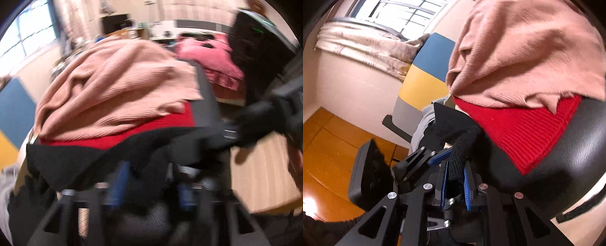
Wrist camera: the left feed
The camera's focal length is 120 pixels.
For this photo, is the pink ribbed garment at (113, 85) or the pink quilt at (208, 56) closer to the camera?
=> the pink ribbed garment
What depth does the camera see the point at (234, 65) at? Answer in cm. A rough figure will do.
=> 55 cm
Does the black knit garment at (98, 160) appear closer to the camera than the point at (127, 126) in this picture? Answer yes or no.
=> yes
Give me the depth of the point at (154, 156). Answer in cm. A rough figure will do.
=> 13 cm
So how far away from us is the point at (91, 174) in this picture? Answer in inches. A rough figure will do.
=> 5 in
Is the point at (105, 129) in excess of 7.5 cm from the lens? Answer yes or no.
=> yes
